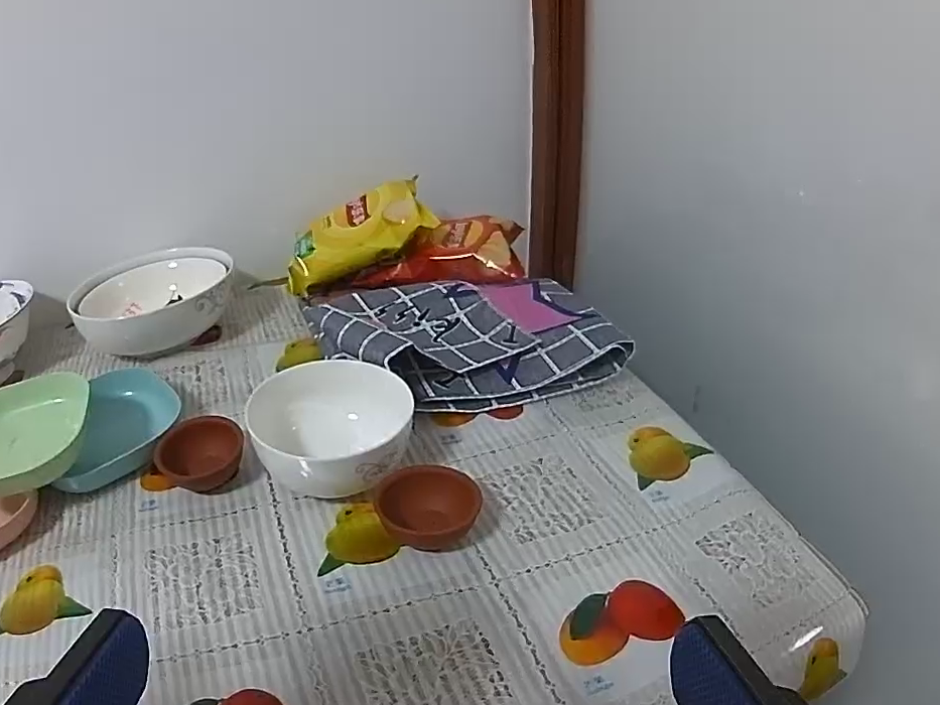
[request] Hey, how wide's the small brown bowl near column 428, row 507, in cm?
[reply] 7.1
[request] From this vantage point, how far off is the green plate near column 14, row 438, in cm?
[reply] 46.2
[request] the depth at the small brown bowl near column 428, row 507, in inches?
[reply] 17.0
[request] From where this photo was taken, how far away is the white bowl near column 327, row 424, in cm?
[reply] 48.8
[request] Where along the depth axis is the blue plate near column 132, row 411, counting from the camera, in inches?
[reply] 21.2
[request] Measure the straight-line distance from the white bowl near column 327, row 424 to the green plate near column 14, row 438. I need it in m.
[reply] 0.281
